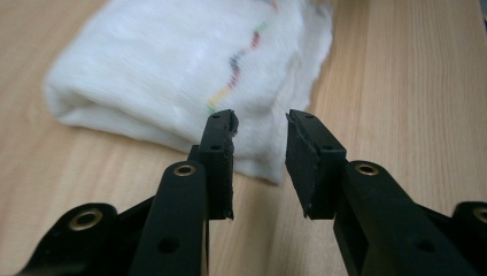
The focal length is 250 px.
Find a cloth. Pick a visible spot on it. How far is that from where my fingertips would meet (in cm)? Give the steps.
Where the fingertips would meet: at (265, 142), depth: about 11.2 cm
Cloth: at (167, 61), depth: about 13.0 cm
Ahead = object depth - fingertip depth = 13.0 - 11.2 = 1.8 cm
Right of the fingertips: about -5.0 cm
Down from the fingertips: about -4.2 cm
Straight-line distance = sqrt(ahead^2 + right^2 + down^2) = sqrt(1.8^2 + (-5.0)^2 + (-4.2)^2) = 6.8 cm
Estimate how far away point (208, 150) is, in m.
0.078
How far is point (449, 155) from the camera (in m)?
0.137
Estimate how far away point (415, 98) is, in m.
0.154
